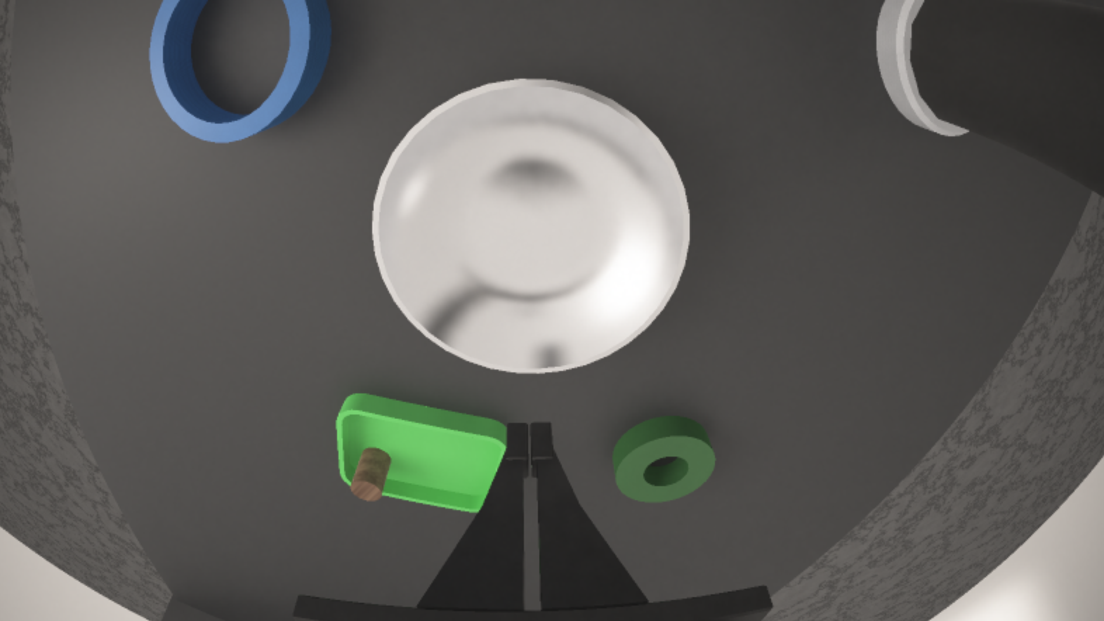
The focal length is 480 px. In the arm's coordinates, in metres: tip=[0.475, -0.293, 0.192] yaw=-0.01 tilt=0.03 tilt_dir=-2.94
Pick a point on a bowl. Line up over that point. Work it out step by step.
Bowl: at (531, 226)
Where the gripper would land: (532, 253)
Error right in the picture: about 0.000 m
Error up in the picture: about 0.015 m
Picture right, in the arm's axes = (cos(yaw), sin(yaw)) = (cos(-0.01), sin(-0.01)) = (1.000, -0.010)
Picture up, in the arm's axes = (-sin(yaw), cos(yaw)) = (0.010, 1.000)
Move = error right * picture right + error up * picture up = 0.000 * (1.000, -0.010) + 0.015 * (0.010, 1.000) = (0.000, 0.015) m
New position = tip + move = (0.475, -0.293) + (0.000, 0.015) = (0.475, -0.278) m
Distance to move = sqrt(0.000^2 + 0.015^2) = 0.015 m
Lined up already (within 0.02 m)? 0.015 < 0.02, so yes
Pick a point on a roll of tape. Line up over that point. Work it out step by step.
Roll of tape: at (660, 444)
Where the gripper would land: (532, 253)
Error right in the picture: about 0.081 m
Error up in the picture: about -0.124 m
Picture right, in the arm's axes = (cos(yaw), sin(yaw)) = (cos(-0.01), sin(-0.01)) = (1.000, -0.010)
Picture up, in the arm's axes = (-sin(yaw), cos(yaw)) = (0.010, 1.000)
Move = error right * picture right + error up * picture up = 0.081 * (1.000, -0.010) + (-0.124) * (0.010, 1.000) = (0.080, -0.125) m
New position = tip + move = (0.475, -0.293) + (0.080, -0.125) = (0.555, -0.418) m
Distance to move = sqrt(0.080^2 + (-0.125)^2) = 0.148 m
Lined up already (within 0.02 m)? 0.148 >= 0.02, so no
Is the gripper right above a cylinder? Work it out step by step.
Cylinder: at (371, 474)
Where the gripper would land: (532, 253)
Error right in the picture: about -0.111 m
Error up in the picture: about -0.146 m
Picture right, in the arm's axes = (cos(yaw), sin(yaw)) = (cos(-0.01), sin(-0.01)) = (1.000, -0.010)
Picture up, in the arm's axes = (-sin(yaw), cos(yaw)) = (0.010, 1.000)
Move = error right * picture right + error up * picture up = -0.111 * (1.000, -0.010) + (-0.146) * (0.010, 1.000) = (-0.112, -0.145) m
New position = tip + move = (0.475, -0.293) + (-0.112, -0.145) = (0.363, -0.438) m
Distance to move = sqrt((-0.112)^2 + (-0.145)^2) = 0.183 m
Lined up (within 0.02 m)? 0.183 >= 0.02, so no
